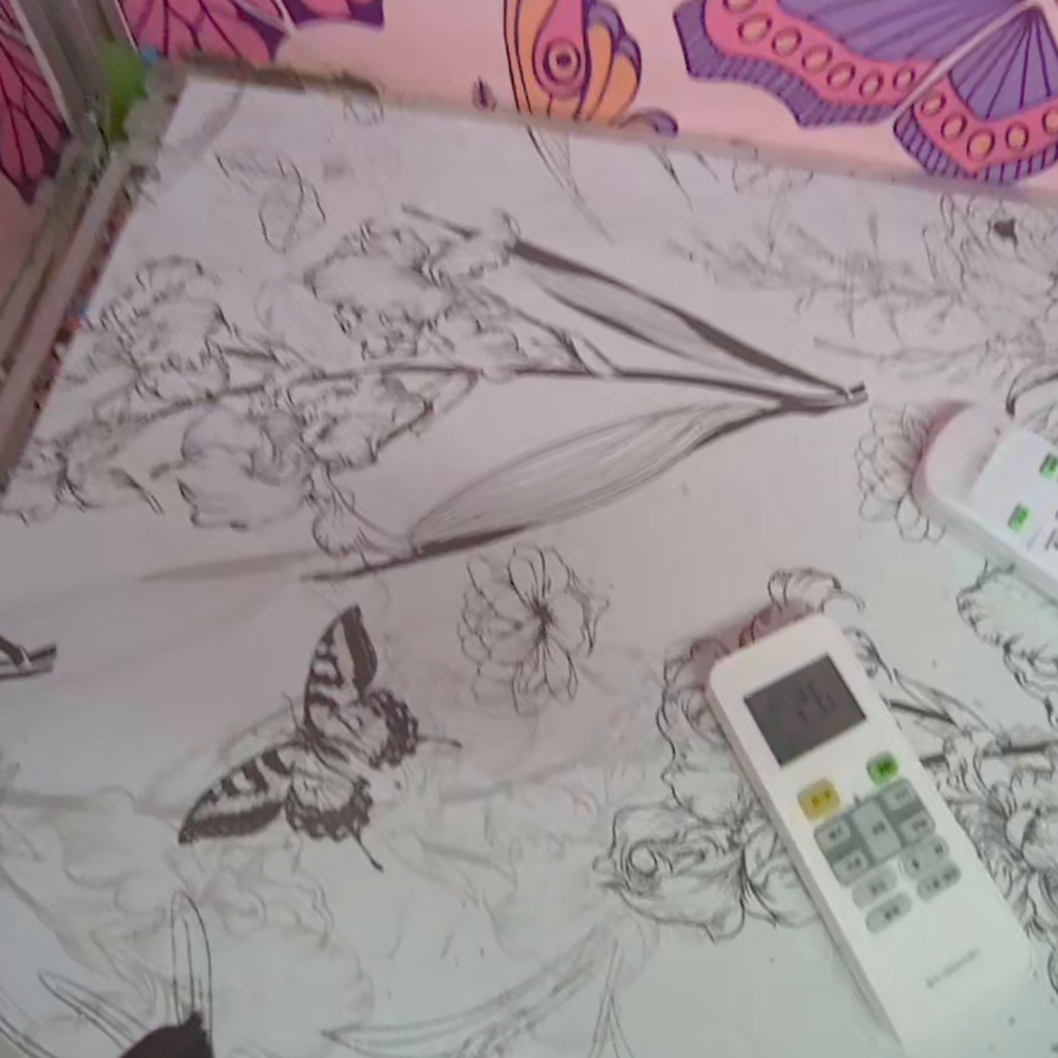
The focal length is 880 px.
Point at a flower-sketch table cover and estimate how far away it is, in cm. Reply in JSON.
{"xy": [489, 409], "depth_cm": 37.0}
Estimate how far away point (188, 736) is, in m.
0.300
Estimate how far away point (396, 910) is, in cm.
28.4
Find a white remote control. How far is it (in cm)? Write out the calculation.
Position in the image: (906, 891)
Edge pixels: (798, 865), (936, 788)
Apparent size = √((936 − 798)² + (865 − 788)²) = 158 px
True size ≈ 5.5 cm
Distance from the camera = focal length × true size / apparent size = 880 × 5.5 / 158 = 30.6 cm
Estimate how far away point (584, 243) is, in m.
0.416
